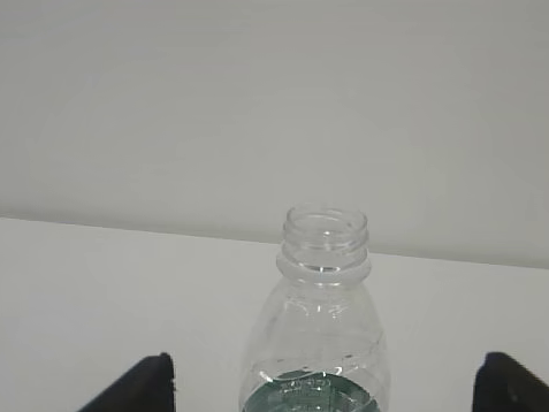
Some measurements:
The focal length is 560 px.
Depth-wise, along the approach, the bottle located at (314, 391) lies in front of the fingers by 6.8cm.
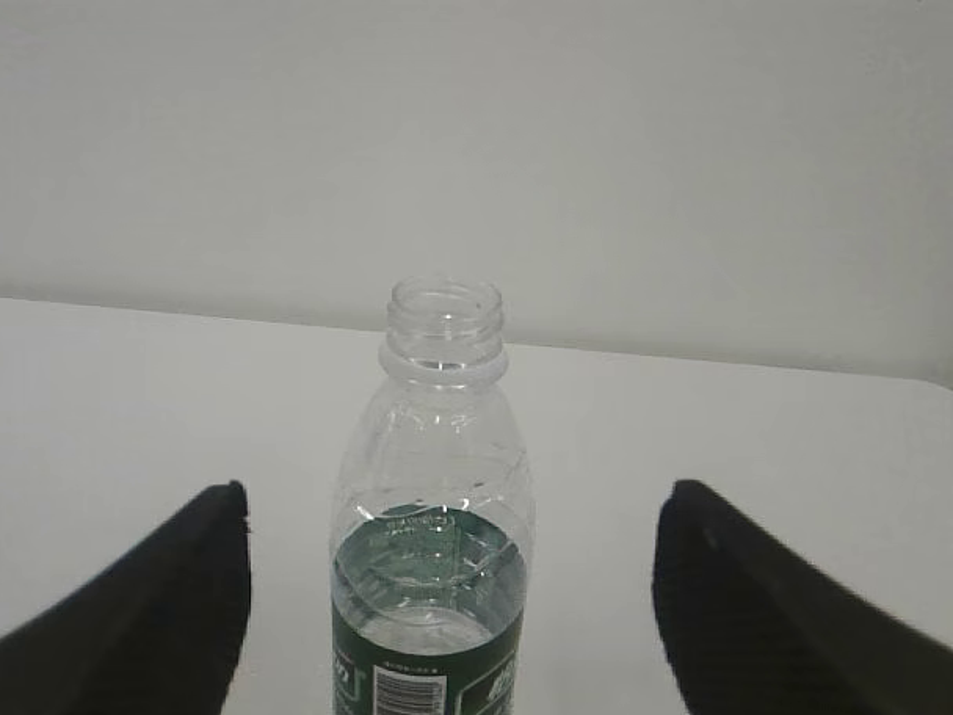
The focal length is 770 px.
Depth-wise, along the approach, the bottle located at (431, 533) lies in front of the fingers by 6.7cm.
